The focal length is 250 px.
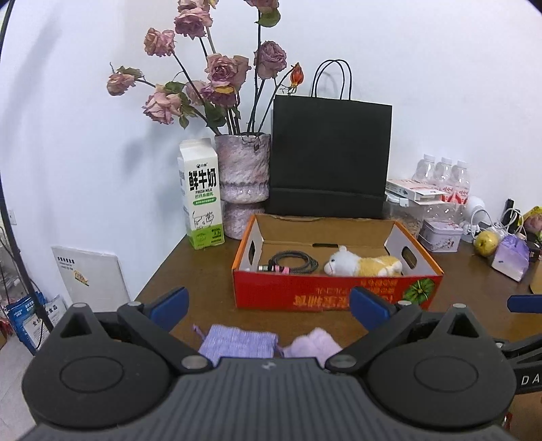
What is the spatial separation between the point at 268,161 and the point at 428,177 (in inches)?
17.00

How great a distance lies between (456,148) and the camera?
54.4 cm

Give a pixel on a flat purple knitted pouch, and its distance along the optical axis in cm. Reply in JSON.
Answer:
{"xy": [237, 343], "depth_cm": 29.4}

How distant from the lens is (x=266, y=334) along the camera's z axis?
1.008 feet

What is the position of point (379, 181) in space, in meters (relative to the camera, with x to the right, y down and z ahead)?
(0.233, -0.094, 0.496)

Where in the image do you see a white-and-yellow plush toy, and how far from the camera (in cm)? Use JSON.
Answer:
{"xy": [362, 265], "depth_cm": 37.9}

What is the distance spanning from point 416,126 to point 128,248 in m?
0.951

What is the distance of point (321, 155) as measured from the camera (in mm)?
499

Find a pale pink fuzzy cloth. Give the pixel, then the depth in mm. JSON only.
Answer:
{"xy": [313, 346], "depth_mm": 249}

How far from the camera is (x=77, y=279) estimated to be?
841 mm

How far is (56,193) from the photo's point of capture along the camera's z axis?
0.706m

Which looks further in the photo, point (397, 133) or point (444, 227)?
point (397, 133)

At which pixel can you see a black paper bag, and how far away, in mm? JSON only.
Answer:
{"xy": [330, 159], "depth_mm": 499}

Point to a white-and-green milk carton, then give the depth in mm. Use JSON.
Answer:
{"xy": [202, 200], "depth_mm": 503}

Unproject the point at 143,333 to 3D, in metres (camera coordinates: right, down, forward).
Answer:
(-0.041, 0.035, 0.070)

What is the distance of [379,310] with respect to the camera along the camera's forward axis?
0.331 feet

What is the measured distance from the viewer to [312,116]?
473 millimetres

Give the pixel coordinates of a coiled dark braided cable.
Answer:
[295, 264]

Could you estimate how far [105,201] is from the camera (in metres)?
0.700

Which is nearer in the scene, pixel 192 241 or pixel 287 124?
pixel 287 124

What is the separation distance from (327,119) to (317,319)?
1.231 ft

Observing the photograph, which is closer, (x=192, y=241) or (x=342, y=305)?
(x=342, y=305)

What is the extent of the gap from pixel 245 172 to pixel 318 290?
28.6 centimetres
